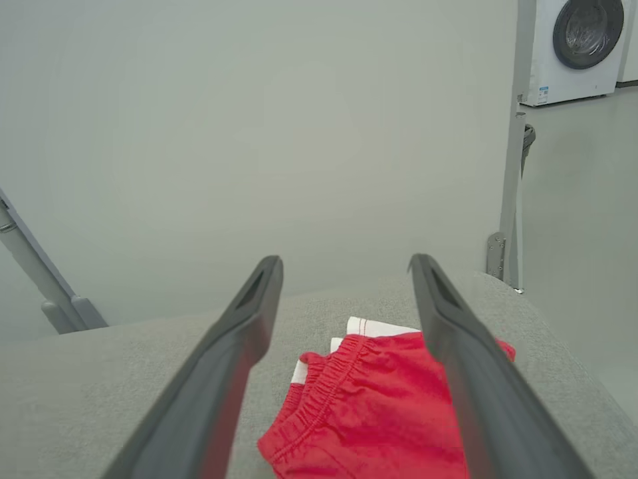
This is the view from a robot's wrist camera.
(1) Identify whichever of the spot at pixel <222, 270> and the spot at pixel <106, 47> lies farther from the camera.
Solution: spot at pixel <222, 270>
(2) what is distance of the spot at pixel <425, 211> to the camera
[m] No need to be exact. Leave out the unit.
Solution: 0.62
(3) Can you tell how far the spot at pixel <118, 252> is from the camera? [m] No need to be exact. Leave out the unit.
Solution: 0.68
